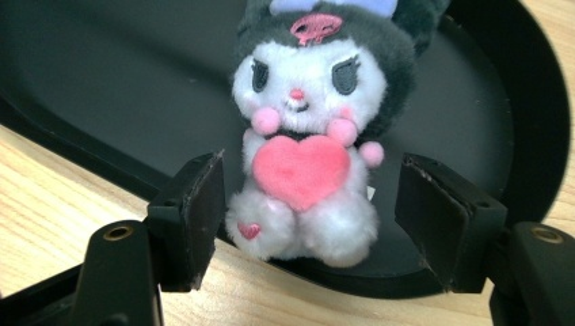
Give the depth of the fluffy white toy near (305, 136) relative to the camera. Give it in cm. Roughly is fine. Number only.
10
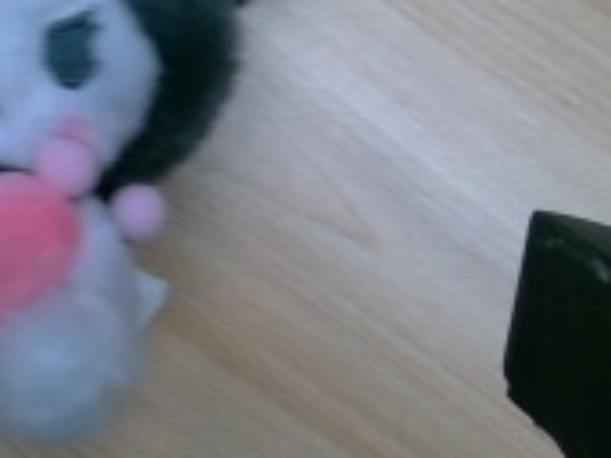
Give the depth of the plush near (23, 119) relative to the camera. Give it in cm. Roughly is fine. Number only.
12
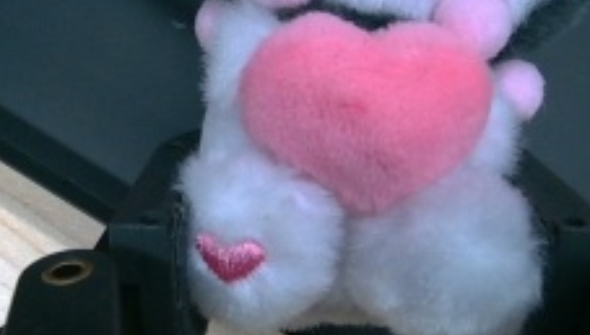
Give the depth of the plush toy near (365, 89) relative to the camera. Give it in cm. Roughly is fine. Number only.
6
